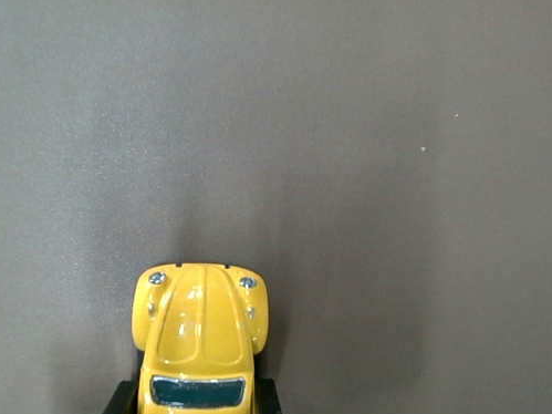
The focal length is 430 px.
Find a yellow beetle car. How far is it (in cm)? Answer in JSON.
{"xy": [200, 313], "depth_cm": 13.5}
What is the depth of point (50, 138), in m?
0.159
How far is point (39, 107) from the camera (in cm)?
15.8
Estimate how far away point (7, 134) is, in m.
0.158
